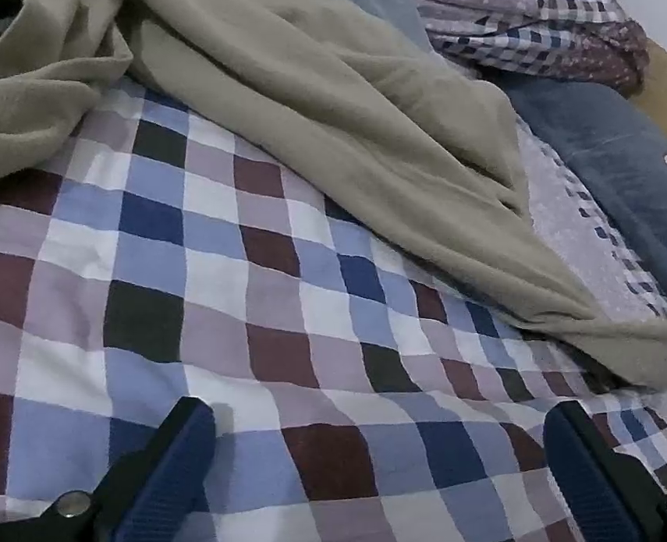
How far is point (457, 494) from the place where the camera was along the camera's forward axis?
0.142 metres

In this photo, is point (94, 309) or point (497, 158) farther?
point (497, 158)

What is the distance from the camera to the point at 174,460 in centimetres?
8.8

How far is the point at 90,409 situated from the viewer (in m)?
0.105

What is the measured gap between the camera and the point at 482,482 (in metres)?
0.153

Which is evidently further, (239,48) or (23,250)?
(239,48)

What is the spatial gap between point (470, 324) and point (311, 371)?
124 mm

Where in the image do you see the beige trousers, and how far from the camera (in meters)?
[307, 80], 0.241 meters

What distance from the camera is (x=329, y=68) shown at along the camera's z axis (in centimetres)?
25.0

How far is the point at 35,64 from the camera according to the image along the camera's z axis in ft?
0.469

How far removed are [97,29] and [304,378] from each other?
177mm

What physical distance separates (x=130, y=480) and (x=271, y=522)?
4.0cm

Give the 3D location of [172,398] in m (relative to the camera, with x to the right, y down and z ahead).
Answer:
(-0.044, 0.034, 0.123)

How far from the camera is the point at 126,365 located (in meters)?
0.123

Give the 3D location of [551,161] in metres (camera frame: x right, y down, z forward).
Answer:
(0.362, -0.186, 0.731)

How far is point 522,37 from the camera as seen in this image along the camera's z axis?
76.9cm

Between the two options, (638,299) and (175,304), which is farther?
(638,299)

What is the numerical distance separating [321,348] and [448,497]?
70mm
